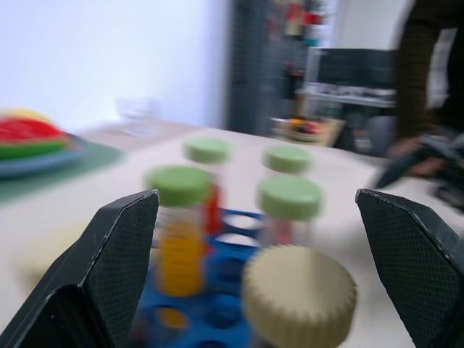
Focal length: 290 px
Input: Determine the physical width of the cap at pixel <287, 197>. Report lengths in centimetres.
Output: Best guess: 3.3 centimeters.
